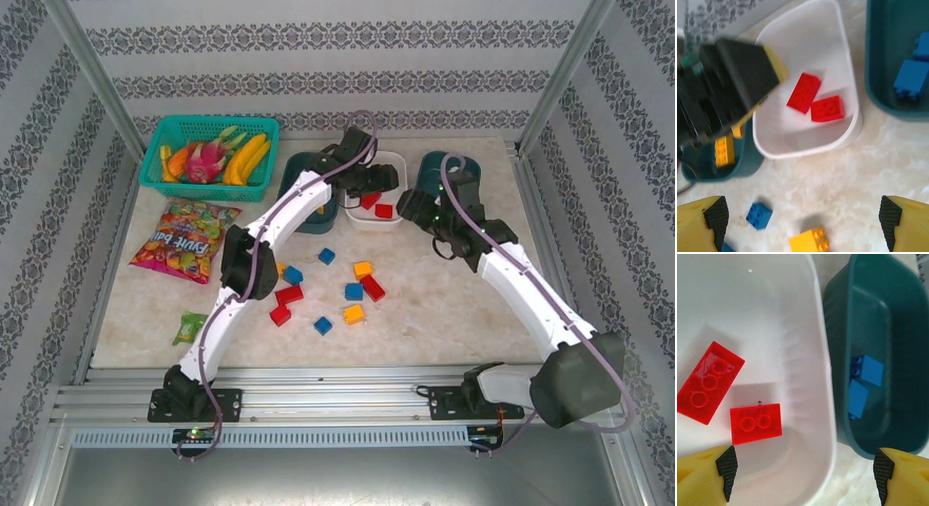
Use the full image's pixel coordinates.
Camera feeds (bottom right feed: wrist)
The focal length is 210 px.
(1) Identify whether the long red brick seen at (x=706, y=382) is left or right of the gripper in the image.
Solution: left
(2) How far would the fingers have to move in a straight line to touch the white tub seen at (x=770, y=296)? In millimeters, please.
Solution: 192 millimetres
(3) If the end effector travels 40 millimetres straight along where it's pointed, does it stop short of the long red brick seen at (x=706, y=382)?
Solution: yes
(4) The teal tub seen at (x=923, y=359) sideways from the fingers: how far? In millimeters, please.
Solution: right 169 millimetres
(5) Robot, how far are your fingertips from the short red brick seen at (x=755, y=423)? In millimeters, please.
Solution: 106 millimetres
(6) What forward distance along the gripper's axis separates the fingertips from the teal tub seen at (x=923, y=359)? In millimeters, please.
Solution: 211 millimetres
